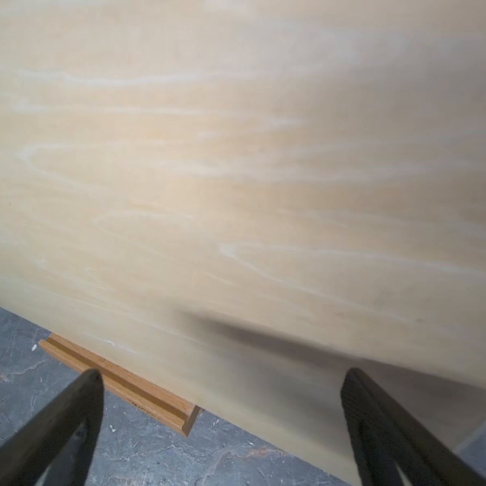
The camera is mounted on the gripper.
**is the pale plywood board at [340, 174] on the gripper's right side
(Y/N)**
Y

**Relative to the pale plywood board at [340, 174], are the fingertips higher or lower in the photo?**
lower

